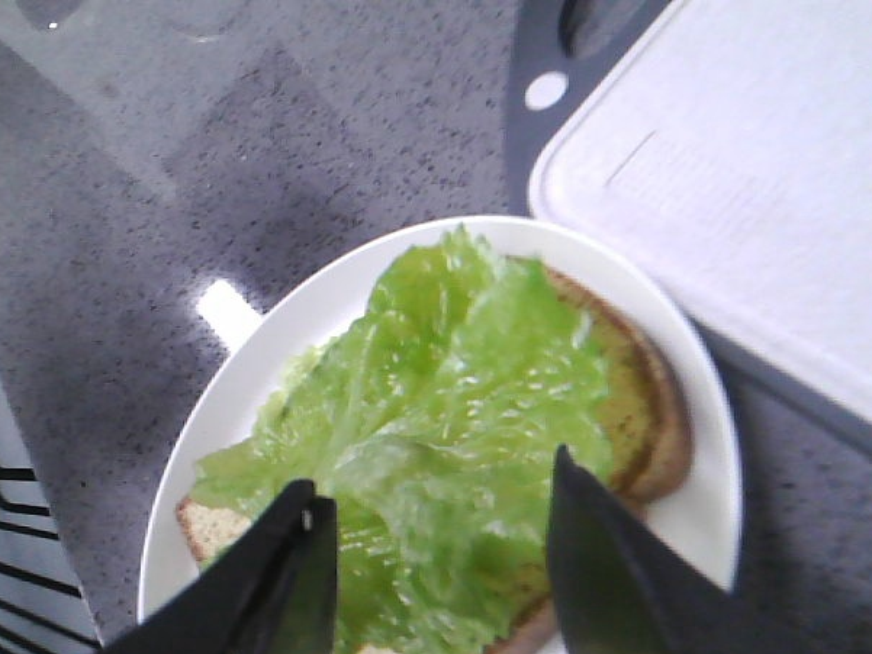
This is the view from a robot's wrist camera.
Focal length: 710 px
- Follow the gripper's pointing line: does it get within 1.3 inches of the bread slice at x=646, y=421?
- No
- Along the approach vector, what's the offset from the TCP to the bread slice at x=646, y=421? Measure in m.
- 0.052 metres
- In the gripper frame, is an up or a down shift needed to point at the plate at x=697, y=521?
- Down
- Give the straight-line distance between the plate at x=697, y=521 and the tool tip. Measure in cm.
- 8.1 centimetres
